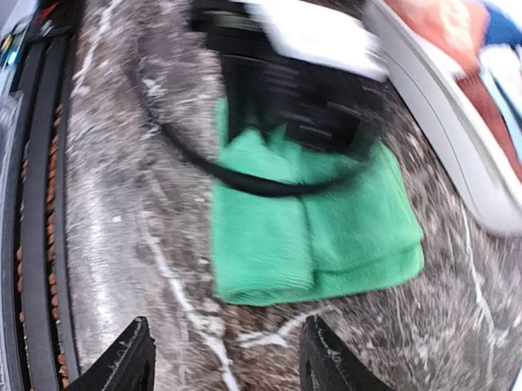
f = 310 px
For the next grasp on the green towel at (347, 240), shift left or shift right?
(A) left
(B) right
B
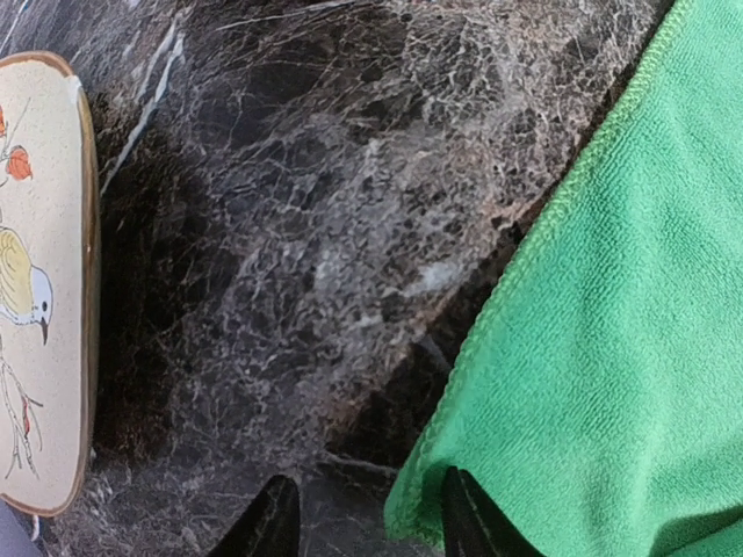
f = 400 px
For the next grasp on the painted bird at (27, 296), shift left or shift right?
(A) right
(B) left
B
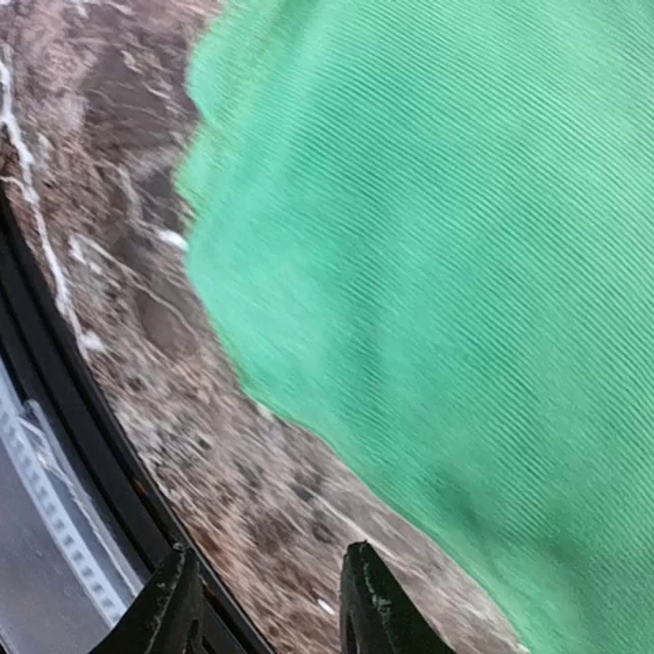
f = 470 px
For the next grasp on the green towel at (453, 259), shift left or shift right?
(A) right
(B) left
A
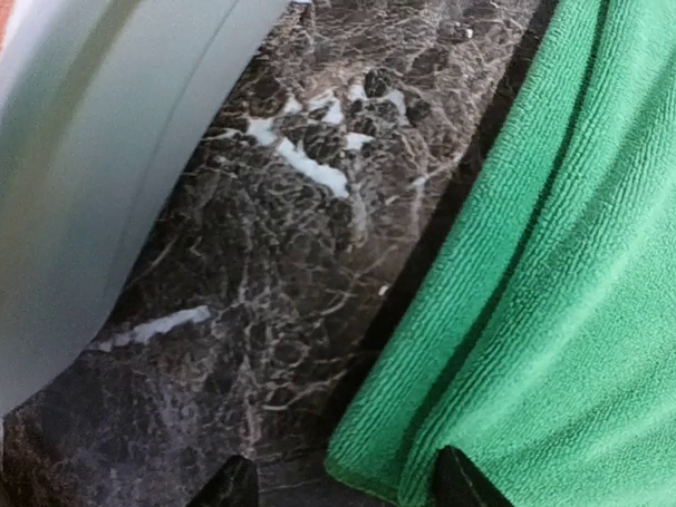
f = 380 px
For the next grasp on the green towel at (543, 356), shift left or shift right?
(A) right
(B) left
A
